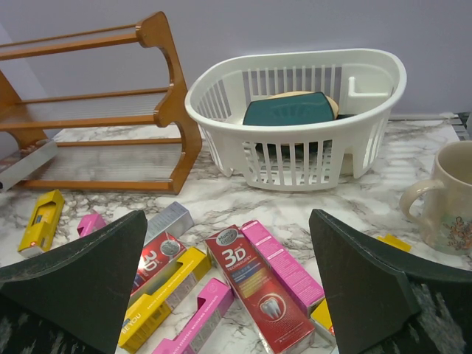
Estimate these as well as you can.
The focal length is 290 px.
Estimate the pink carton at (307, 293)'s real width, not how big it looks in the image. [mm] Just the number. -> 35
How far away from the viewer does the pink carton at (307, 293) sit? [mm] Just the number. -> 363
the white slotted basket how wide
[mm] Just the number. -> 309
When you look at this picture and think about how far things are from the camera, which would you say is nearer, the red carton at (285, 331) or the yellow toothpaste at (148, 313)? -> red carton
